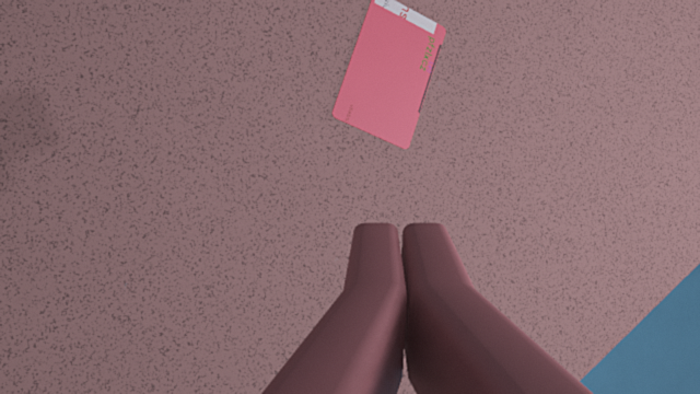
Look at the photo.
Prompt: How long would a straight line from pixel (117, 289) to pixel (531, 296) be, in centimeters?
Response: Roughly 26.0cm.

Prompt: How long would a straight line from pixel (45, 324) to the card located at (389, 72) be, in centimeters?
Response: Roughly 23.7cm.

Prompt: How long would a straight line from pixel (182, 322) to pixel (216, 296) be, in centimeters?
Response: Roughly 2.2cm.

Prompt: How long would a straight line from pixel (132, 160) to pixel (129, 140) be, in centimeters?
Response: Roughly 1.0cm.

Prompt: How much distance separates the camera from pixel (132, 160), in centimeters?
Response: It's about 30.8cm away.

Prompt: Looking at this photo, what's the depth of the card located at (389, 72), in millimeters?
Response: Estimated at 365mm.

